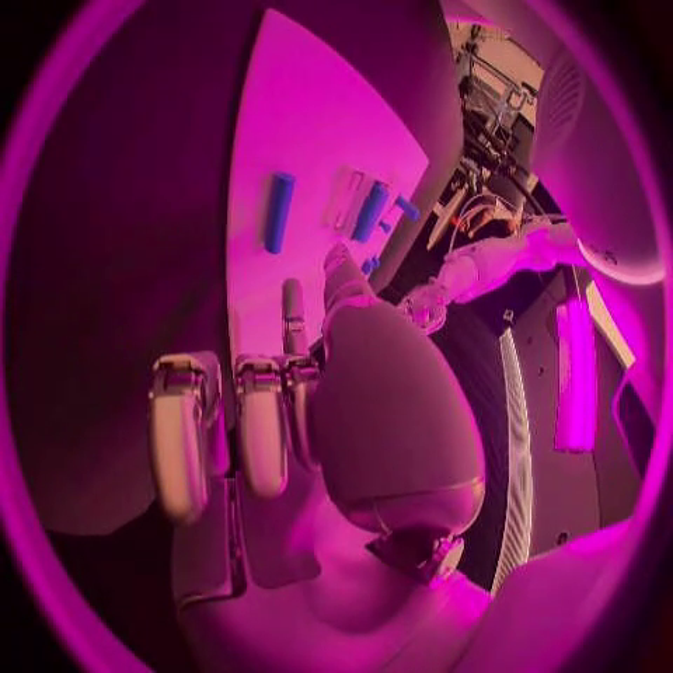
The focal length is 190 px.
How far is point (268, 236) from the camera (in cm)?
13.0
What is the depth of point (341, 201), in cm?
17.1
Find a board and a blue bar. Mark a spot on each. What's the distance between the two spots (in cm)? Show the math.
Board: at (309, 125), depth ≈ 10.0 cm
Blue bar: at (279, 211), depth ≈ 11.7 cm
Gap in the image plane ≈ 5.3 cm
Depth gap = 11.7 − 10.0 = 1.7 cm
Total distance = √(gap in the image plane² + depth gap²) = √(5.3² + 1.7²) = 5.6 cm
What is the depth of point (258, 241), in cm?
13.8
